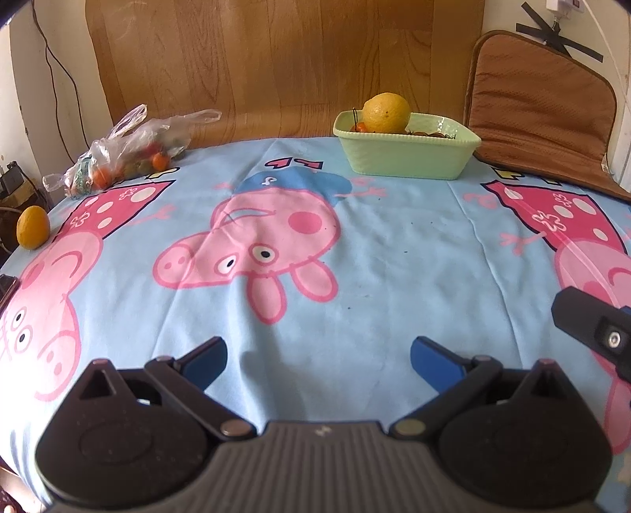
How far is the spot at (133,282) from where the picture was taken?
The scene depth at the spot at (133,282) is 21.0 cm.
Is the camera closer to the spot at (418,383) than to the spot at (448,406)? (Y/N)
N
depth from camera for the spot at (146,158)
The z-distance from the camera to the spot at (146,158) is 39.7 cm.
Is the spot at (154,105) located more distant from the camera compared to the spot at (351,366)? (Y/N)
Y
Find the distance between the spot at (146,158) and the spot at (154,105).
The spot at (154,105) lies at a distance from the spot at (146,158) of about 18.8 cm.
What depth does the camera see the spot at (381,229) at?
The spot at (381,229) has a depth from the camera of 24.1 cm.
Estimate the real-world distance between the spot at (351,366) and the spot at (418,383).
As the crow flies, the spot at (351,366) to the spot at (418,383) is 3.8 cm.
